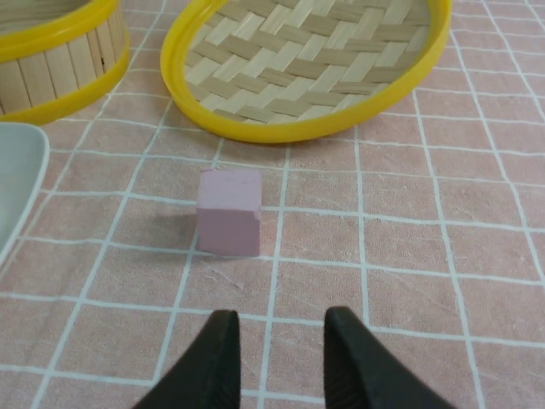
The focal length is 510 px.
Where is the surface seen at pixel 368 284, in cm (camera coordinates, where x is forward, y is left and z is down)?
(27.6, -5.1, 4.3)

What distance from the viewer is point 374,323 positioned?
0.257 m

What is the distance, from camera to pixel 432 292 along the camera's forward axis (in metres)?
0.273

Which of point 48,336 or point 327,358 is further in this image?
point 48,336

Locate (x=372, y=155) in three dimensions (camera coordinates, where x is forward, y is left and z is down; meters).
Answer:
(0.361, -0.070, -0.034)

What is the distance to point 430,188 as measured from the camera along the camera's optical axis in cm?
33.5

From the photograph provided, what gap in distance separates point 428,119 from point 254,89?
134 millimetres

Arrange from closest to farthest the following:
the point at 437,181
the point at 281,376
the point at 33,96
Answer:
the point at 281,376, the point at 437,181, the point at 33,96

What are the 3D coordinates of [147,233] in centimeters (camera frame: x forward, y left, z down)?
(29.9, 7.3, 1.7)

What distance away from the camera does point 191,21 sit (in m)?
0.451

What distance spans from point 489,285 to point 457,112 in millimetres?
171

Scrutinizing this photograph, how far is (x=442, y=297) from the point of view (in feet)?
0.888

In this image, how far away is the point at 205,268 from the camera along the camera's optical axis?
280 millimetres

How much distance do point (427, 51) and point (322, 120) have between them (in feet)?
0.269

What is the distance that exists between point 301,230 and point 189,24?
242 millimetres

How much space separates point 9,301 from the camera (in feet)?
0.855

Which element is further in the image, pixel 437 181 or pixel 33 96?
pixel 33 96

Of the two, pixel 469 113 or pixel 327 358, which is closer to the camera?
pixel 327 358

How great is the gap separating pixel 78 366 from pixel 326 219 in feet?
0.520

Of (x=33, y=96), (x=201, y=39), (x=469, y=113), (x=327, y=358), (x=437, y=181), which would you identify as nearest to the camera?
(x=327, y=358)

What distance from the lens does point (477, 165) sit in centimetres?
35.5

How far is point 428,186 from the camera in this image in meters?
0.337

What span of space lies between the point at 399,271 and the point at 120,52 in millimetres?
288
